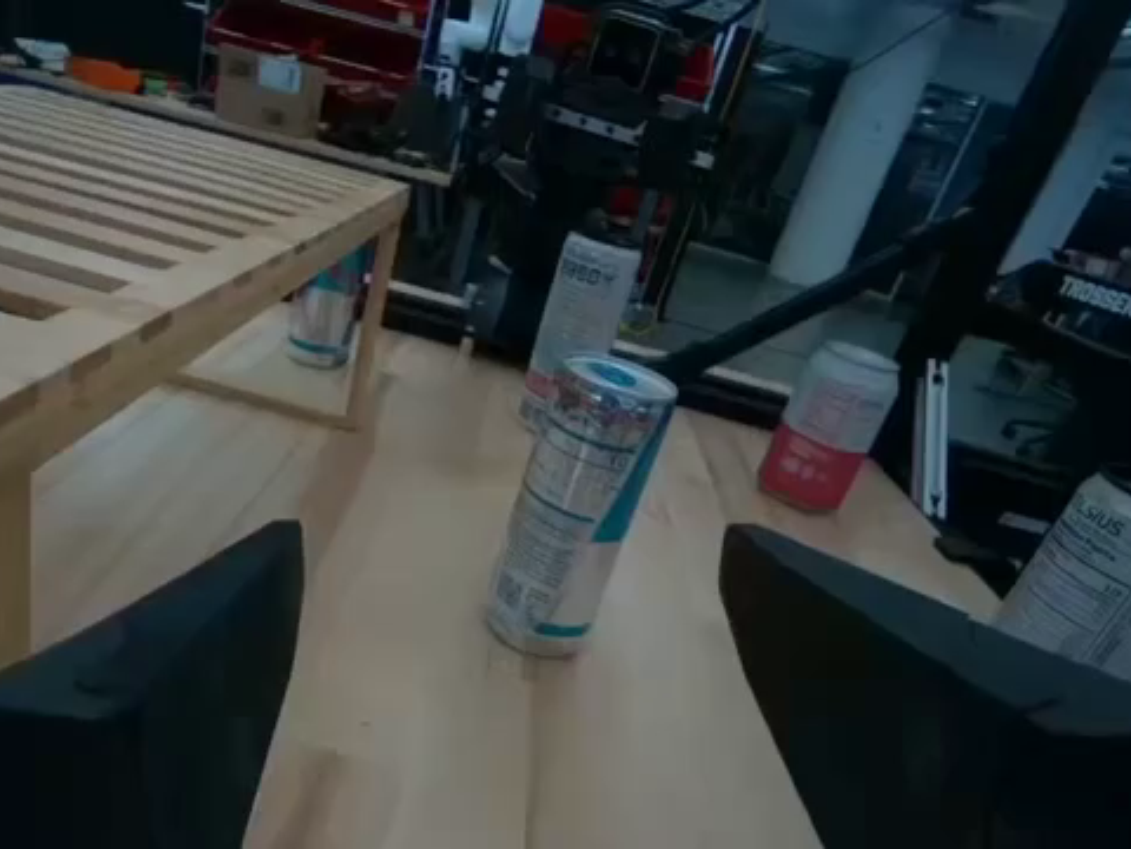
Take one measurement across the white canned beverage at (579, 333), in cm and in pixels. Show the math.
Real size ≈ 5.6 cm
Opposite edges: (539, 321), (611, 344)
Size in the image = sqrt((611 - 539)^2 + (344 - 321)^2) = 76 px
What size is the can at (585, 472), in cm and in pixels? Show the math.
Real size ≈ 13.9 cm
Opposite edges: (523, 648), (625, 361)
Size in the image = sqrt((625 - 523)^2 + (648 - 361)^2) = 305 px
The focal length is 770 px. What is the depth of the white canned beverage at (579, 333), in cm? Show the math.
Depth = focal length * real size / size in the image = 770 * 5.6 / 76 = 56.7 cm
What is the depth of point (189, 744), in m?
0.07
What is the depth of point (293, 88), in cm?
287.4
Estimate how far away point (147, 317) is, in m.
0.17
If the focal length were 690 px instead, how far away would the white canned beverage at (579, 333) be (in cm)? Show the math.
Depth = focal length * real size / size in the image = 690 * 5.6 / 76 = 50.8 cm
